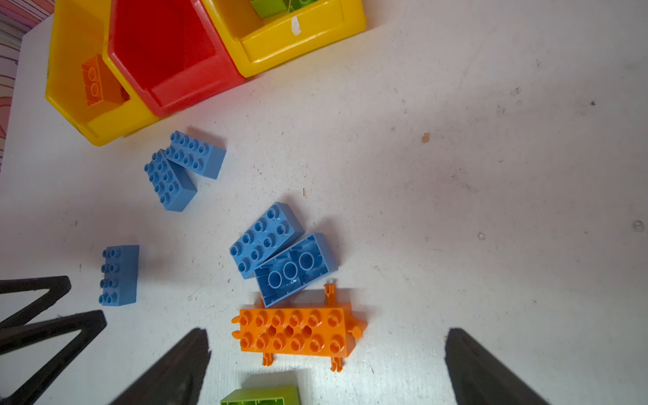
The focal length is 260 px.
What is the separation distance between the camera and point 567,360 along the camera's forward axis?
15.4 centimetres

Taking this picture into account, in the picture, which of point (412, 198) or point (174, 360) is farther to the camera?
point (412, 198)

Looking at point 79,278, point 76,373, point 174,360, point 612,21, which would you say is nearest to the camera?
point 174,360

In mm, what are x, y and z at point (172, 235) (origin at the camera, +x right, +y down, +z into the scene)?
(-174, 35, 297)

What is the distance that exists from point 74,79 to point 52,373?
0.31 meters

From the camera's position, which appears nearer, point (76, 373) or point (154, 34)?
point (154, 34)

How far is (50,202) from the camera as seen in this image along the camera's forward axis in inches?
16.33

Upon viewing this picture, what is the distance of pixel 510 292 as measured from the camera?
6.62 inches

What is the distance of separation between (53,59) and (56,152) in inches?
7.55

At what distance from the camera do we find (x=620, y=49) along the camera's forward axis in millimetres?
162

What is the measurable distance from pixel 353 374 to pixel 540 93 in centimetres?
23.5

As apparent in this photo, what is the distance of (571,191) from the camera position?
0.16 m

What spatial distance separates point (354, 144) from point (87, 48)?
1.268ft

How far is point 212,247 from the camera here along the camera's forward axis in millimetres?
272

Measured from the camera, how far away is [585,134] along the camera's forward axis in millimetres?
164

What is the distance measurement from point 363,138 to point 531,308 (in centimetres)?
16.3

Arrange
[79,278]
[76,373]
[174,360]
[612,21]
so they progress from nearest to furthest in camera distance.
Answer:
[174,360] < [612,21] < [76,373] < [79,278]

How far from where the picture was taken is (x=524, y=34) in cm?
18.4

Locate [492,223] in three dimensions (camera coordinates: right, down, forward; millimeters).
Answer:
(117, 14, 177)

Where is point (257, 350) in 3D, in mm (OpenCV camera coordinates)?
(-55, 113, 214)

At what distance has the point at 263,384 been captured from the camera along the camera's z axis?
229mm
